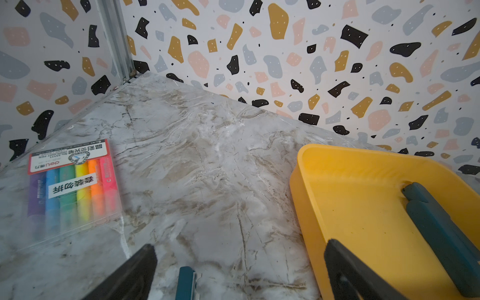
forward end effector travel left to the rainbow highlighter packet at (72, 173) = 13.4cm
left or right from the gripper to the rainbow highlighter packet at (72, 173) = left
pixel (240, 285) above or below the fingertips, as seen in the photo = below
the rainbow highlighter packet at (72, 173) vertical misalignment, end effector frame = 3.6cm down
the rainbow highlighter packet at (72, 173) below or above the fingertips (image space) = above
